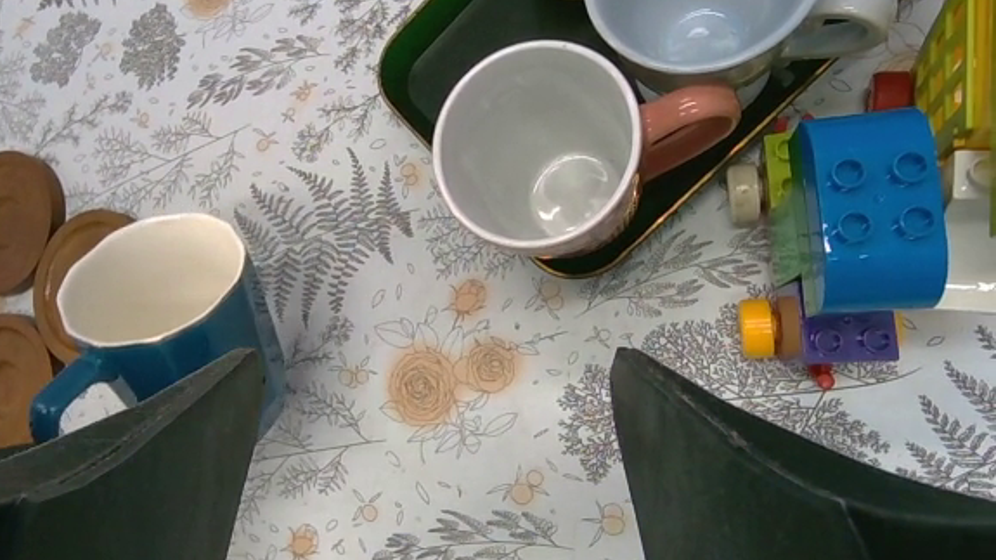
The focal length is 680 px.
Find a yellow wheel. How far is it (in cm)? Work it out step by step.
Pixel: (756, 312)
Endpoints: (754, 299), (761, 357)
Apparent size = √((761 - 754)² + (357 - 299)²) = 58 px
Physical size ≈ 2.6 cm
Distance from the camera = focal length × physical size / apparent size = 680 × 2.6 / 58 = 30.5 cm
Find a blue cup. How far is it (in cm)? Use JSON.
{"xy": [167, 295], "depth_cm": 33.1}
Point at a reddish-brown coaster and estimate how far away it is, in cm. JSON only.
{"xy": [9, 212], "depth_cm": 50.6}
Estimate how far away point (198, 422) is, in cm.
11.0
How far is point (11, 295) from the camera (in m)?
0.502
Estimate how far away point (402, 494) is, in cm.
37.4
